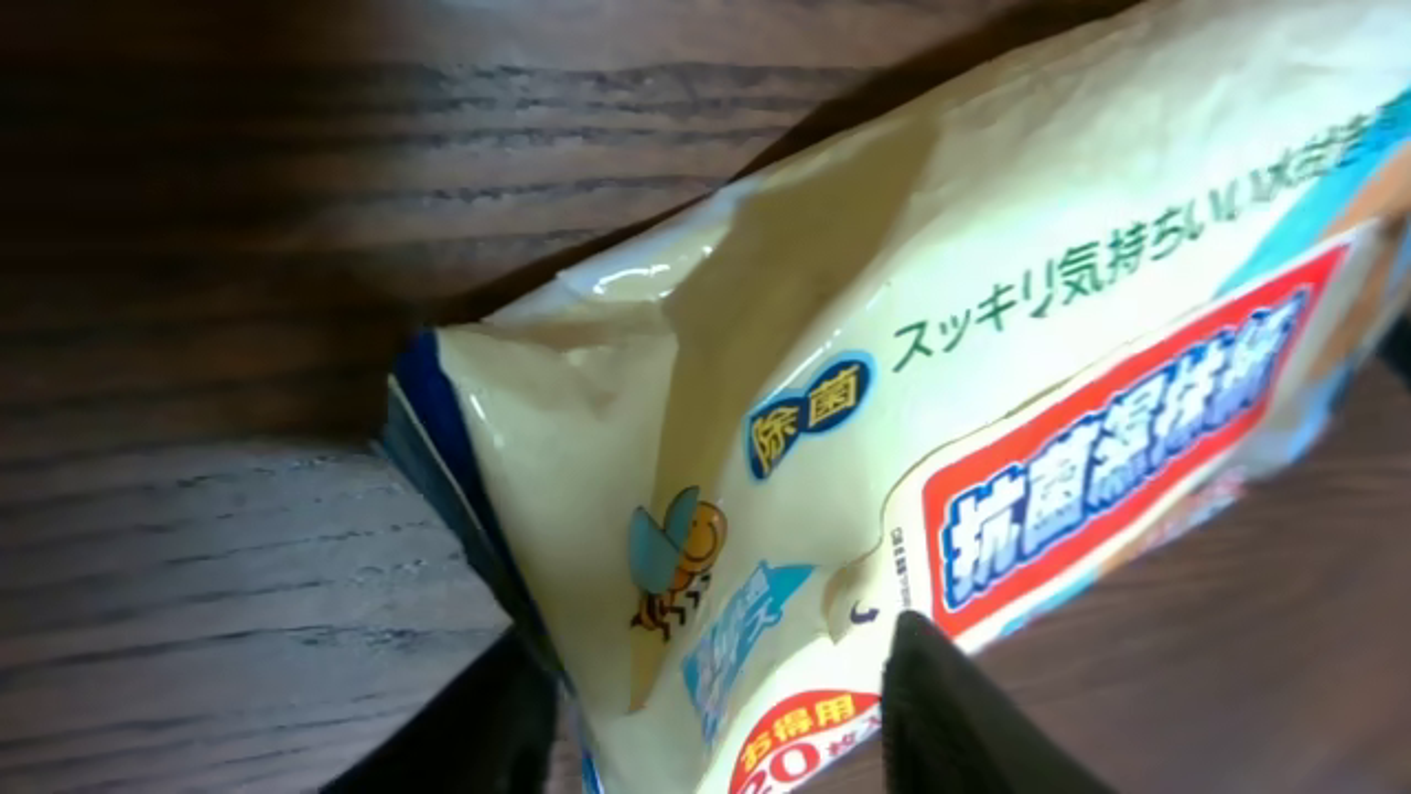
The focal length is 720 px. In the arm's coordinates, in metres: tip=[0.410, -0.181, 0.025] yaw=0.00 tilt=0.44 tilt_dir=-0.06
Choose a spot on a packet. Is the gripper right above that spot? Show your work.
Packet: pixel (737, 376)
Spot straight below the gripper: (618, 512)
Gap right in the image ≈ 0.014 m
Gap up in the image ≈ 0.030 m
Image right, in the arm's axes = (cos(yaw), sin(yaw)) = (cos(0.00), sin(0.00)) = (1.000, 0.000)
Image up, in the arm's axes = (-sin(yaw), cos(yaw)) = (0.000, 1.000)
Move = gap right × image right + gap up × image up = 0.014 × (1.000, 0.000) + 0.030 × (0.000, 1.000) = (0.014, 0.030) m
Target = tip + move = (0.410, -0.181) + (0.014, 0.030) = (0.424, -0.151) m
Distance to move = √(0.014² + 0.030²) = 0.033 m
Lined up (within 0.02 m)? 0.033 ≥ 0.02, so no
